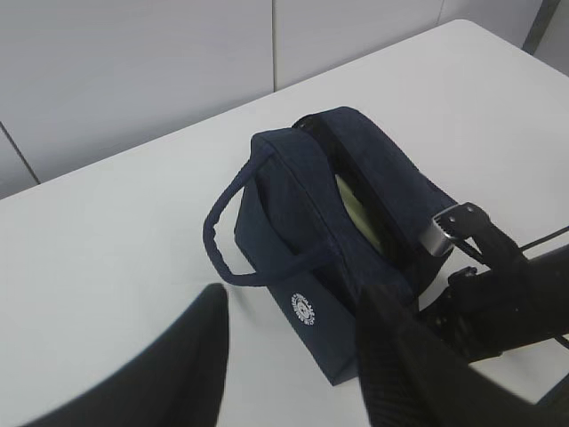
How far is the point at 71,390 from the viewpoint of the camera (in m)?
0.441

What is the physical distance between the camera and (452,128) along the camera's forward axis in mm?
699

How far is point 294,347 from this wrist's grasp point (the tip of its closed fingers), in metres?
0.372

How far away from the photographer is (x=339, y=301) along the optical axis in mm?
374

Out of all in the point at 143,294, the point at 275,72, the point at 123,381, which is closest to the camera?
the point at 123,381

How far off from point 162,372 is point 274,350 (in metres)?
0.412

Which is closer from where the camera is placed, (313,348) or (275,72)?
(313,348)

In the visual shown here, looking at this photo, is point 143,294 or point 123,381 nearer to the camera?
point 123,381

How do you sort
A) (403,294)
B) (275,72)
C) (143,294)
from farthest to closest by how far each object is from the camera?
(275,72) → (143,294) → (403,294)

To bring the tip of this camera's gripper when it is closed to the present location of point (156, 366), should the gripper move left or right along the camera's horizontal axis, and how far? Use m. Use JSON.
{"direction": "left", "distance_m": 0.025}

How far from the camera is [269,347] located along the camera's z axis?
470mm

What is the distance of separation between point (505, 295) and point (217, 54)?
512mm

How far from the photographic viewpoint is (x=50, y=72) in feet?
1.803

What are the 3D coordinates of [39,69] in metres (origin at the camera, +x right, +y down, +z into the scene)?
(-0.299, -0.158, 0.540)

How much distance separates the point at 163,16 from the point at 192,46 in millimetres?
64

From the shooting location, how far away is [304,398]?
1.438 feet

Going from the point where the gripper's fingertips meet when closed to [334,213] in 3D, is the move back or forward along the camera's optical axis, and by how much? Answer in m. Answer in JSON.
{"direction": "forward", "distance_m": 0.238}

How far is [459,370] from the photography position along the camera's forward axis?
0.255 feet

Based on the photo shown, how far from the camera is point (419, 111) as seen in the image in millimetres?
726

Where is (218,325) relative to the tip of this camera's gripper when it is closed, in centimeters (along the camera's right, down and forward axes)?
(-1.8, -0.2, -1.8)

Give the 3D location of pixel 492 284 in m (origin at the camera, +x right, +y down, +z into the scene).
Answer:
(0.169, 0.069, 0.358)

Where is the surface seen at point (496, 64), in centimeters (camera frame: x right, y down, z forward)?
(39.1, -24.8, 81.4)

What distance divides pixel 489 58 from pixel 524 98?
0.400 ft

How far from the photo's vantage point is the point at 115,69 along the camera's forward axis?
1.944 feet

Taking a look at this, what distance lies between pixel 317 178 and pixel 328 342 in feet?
0.530

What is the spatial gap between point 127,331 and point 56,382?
80 mm

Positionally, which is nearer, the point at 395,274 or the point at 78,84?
the point at 395,274
